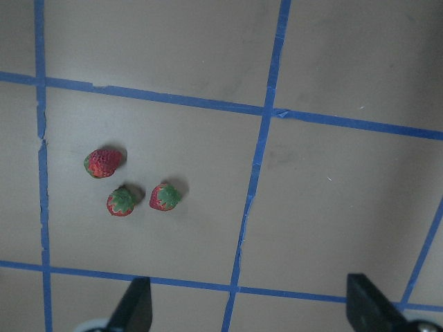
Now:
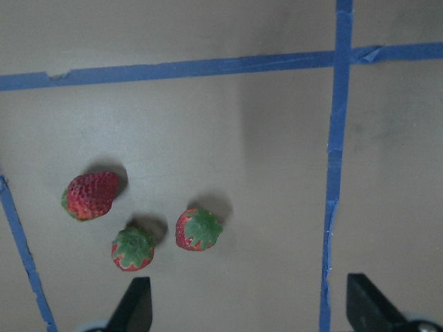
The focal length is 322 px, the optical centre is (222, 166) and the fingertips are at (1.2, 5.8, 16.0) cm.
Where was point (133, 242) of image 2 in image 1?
[123, 197]
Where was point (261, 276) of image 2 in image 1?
[199, 237]
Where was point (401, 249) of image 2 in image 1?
[288, 235]
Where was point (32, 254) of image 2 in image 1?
[48, 196]
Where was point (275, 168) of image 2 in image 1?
[219, 168]
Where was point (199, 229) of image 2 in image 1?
[167, 195]
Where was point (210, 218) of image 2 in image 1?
[174, 191]
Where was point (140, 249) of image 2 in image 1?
[127, 202]
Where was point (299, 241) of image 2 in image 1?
[227, 218]
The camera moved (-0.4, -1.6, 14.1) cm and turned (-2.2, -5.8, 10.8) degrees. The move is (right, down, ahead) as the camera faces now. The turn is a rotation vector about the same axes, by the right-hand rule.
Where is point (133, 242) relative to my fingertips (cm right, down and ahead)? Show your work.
In image 1: (123, 197)
Lens distortion: small
Without the rotation = (123, 197) rotated by (2.2, 5.8, -10.8) degrees = (164, 198)
Parallax in y = 198 - 242 = -44 px
Pixels from centre = 198 - 166 = 32 px
Depth = (focal length · move down - pixels from centre · move ahead) / parallax = (322 · (-1.6) - 32 · 14.1) / (-44) = (-515.2 - 451.2) / (-44) = -966.4 / (-44) = 22.0 cm
Right of the camera = (x - centre x) · depth / focal length = (133 - 222) · 22.0 / 322 = -6.1 cm
Down from the camera = (y - centre y) · depth / focal length = (242 - 166) · 22.0 / 322 = 5.2 cm
From the fingertips = (right, down, depth) - fingertips = (-6.1, 5.2, 22.0) - (1.2, 5.8, 16.0) = (-7.3, -0.6, 6.0) cm
Is that point where the fingertips would close? no
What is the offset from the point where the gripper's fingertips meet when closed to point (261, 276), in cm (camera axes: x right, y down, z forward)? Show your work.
In image 1: (199, 237)
Lens distortion: small
Without the rotation = (199, 237) rotated by (2.2, 5.8, -10.8) degrees = (244, 224)
Parallax in y = 224 - 276 = -52 px
Pixels from centre = 224 - 166 = 58 px
Depth = (focal length · move down - pixels from centre · move ahead) / parallax = (322 · (-1.6) - 58 · 14.1) / (-52) = (-515.2 - 817.8) / (-52) = -1333 / (-52) = 25.6 cm
Right of the camera = (x - centre x) · depth / focal length = (261 - 222) · 25.6 / 322 = 3.1 cm
Down from the camera = (y - centre y) · depth / focal length = (276 - 166) · 25.6 / 322 = 8.7 cm
From the fingertips = (right, down, depth) - fingertips = (3.1, 8.7, 25.6) - (1.2, 5.8, 16.0) = (1.9, 2.9, 9.6) cm
Is that point where the fingertips would close? no
